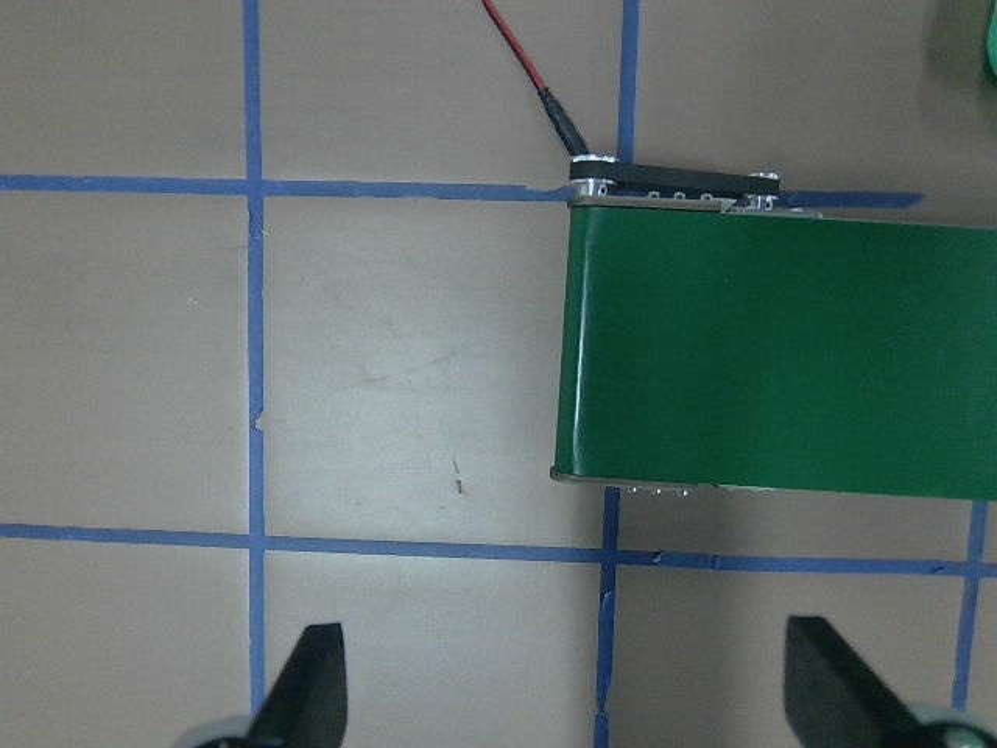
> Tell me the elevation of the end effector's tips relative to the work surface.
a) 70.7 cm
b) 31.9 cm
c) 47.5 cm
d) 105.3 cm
b
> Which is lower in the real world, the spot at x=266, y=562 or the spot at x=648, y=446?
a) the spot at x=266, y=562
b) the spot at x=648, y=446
a
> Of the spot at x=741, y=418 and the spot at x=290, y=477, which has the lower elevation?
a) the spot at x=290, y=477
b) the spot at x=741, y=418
a
